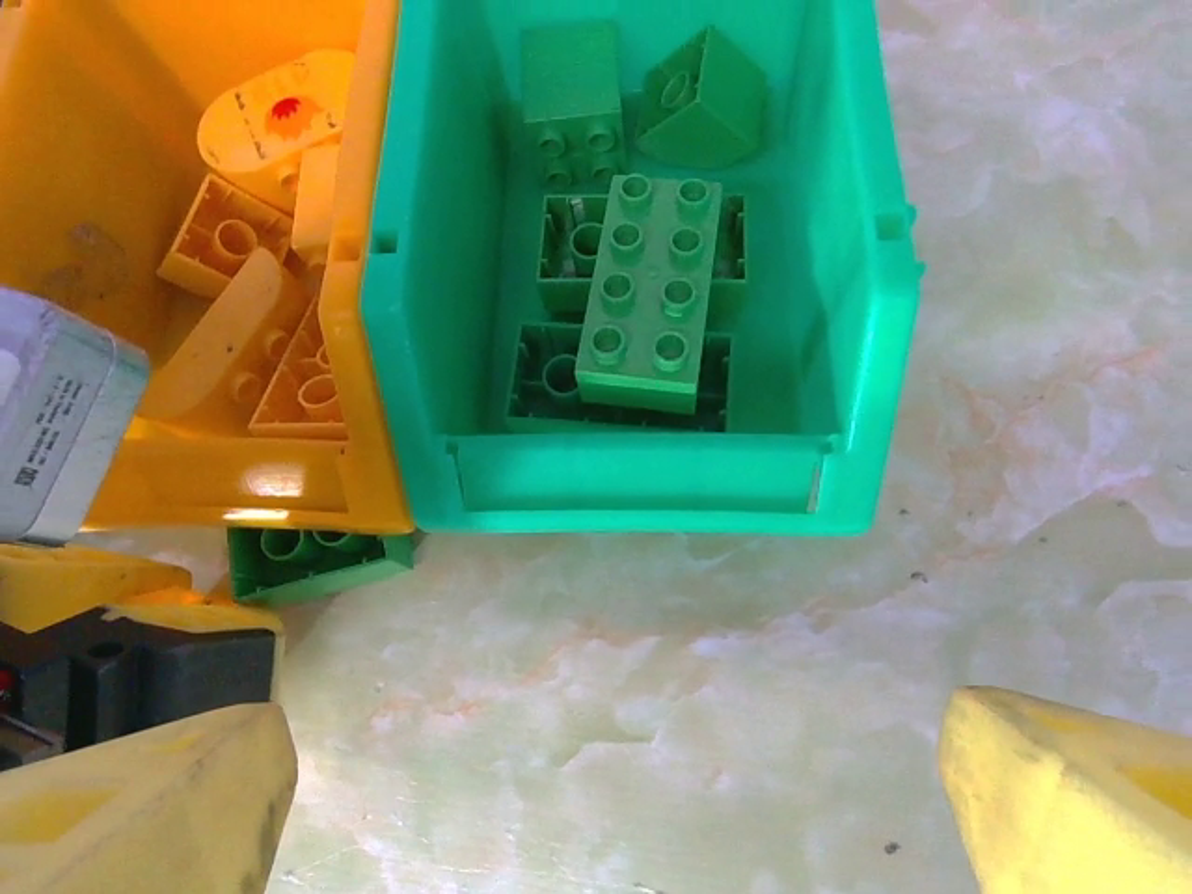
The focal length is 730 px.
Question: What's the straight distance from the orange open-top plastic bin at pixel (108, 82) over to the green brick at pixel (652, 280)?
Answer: approximately 19.4 cm

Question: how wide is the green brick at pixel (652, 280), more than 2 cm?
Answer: yes

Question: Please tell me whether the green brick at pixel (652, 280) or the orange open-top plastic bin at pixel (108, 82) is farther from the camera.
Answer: the orange open-top plastic bin

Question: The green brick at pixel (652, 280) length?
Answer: approximately 6.5 cm

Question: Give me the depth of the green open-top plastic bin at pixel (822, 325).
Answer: approximately 19.3 cm

